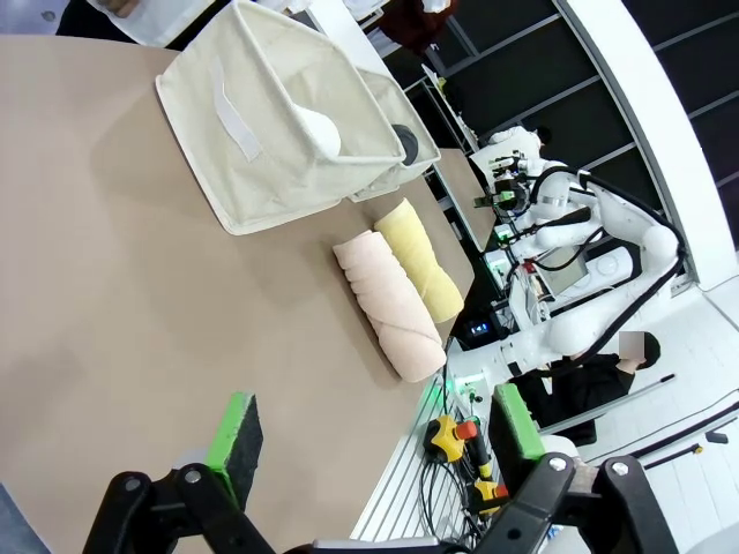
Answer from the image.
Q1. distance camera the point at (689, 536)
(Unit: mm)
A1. 1645 mm

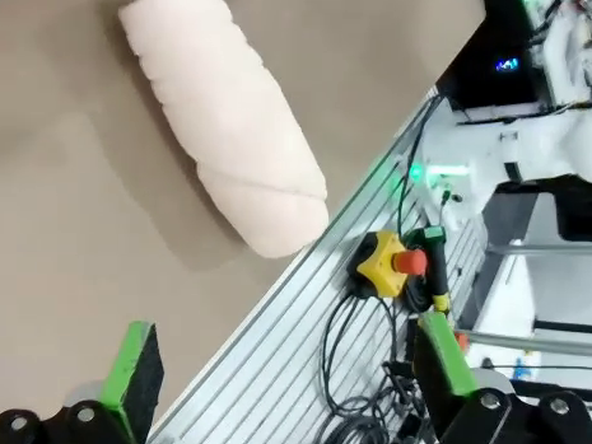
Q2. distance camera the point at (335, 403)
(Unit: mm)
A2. 667 mm

